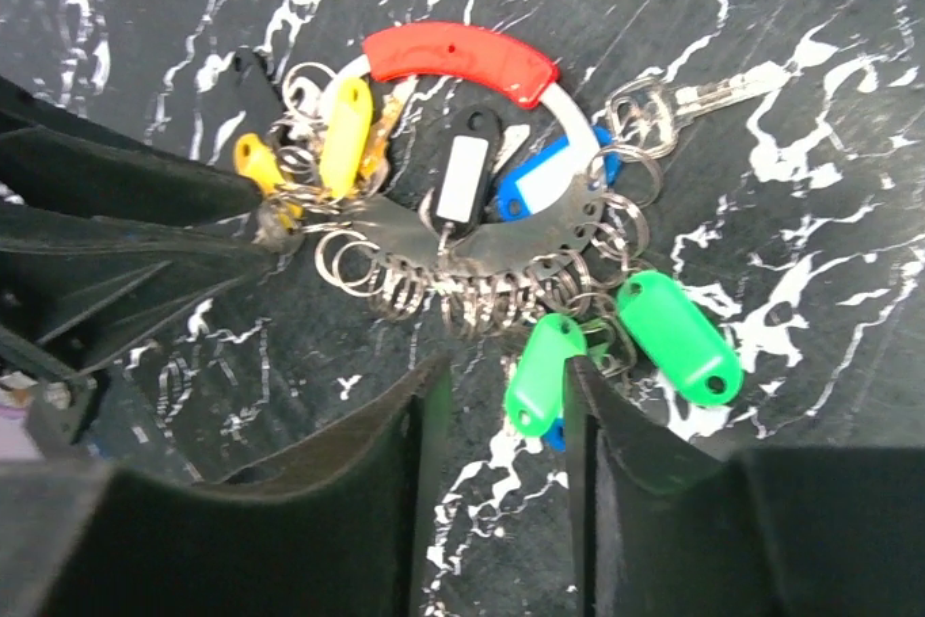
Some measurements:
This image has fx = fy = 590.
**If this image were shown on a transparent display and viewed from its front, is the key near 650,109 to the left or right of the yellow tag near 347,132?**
right

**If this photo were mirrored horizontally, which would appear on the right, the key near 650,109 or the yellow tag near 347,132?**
the yellow tag

